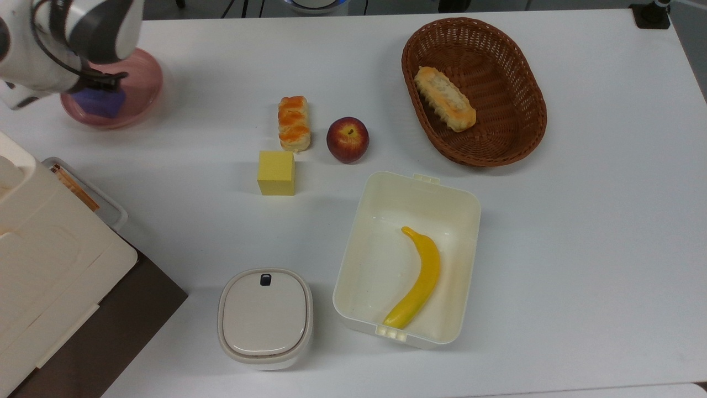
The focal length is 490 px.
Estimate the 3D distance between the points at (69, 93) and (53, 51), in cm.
13.4
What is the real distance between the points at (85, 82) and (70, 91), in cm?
2.8
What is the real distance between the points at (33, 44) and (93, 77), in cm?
20.1
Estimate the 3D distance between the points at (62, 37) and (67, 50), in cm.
9.5
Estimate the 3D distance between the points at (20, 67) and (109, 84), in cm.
22.8
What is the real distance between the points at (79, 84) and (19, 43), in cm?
19.6
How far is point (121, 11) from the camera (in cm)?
65.0
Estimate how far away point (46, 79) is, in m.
0.70
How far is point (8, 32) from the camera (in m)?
0.60
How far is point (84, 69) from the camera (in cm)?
80.4
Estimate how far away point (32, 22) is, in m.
0.65
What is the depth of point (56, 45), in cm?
71.3
